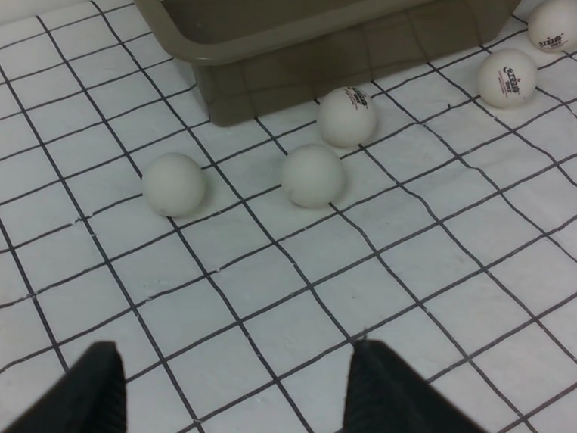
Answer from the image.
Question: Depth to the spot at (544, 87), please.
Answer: I'd say 52.7 centimetres.

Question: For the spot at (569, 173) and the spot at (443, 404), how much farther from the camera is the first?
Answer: Around 37.7 centimetres, I think.

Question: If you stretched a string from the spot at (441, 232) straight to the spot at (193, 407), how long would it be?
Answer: Somewhere around 18.8 centimetres.

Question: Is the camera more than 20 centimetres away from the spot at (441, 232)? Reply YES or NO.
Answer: YES

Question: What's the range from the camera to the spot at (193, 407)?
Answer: It's about 35.4 centimetres away.

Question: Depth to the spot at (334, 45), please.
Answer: I'd estimate 45.5 centimetres.

